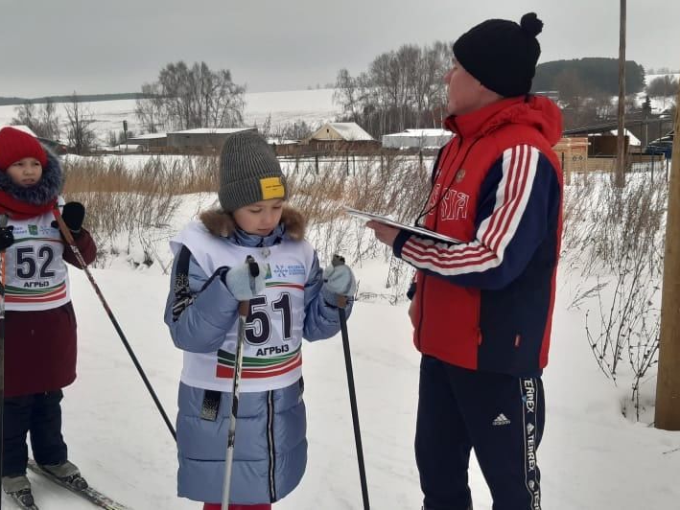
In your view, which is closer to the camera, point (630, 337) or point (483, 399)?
point (483, 399)

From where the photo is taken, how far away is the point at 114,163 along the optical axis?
1269 centimetres

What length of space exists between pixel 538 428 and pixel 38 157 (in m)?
2.29

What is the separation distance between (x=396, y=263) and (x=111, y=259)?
3.86 m

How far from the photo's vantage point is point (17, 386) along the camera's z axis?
9.51 feet

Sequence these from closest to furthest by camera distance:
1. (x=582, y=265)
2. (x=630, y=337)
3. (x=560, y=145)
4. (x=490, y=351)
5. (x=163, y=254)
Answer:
(x=490, y=351) < (x=630, y=337) < (x=582, y=265) < (x=163, y=254) < (x=560, y=145)

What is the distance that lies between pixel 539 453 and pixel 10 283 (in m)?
2.51

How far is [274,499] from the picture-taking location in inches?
85.0

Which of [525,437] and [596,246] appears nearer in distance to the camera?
[525,437]

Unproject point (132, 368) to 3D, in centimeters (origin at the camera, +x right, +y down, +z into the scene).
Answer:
(-139, 76, 466)

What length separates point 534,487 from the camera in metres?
2.04

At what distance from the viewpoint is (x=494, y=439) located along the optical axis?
2016 mm

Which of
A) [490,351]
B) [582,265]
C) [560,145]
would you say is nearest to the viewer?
[490,351]

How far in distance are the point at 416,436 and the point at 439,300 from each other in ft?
1.77

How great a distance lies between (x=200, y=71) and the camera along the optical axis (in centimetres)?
7831

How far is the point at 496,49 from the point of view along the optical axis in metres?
1.99

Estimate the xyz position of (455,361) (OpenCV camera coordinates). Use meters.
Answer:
(0.34, 0.31, 2.03)

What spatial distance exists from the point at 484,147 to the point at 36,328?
2037 millimetres

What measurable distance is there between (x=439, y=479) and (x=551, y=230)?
3.00ft

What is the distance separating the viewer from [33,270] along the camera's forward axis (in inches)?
115

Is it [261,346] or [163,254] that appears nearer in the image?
[261,346]

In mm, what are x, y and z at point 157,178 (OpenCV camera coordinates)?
(-2898, -1212, 11041)

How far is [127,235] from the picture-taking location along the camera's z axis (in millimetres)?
9495
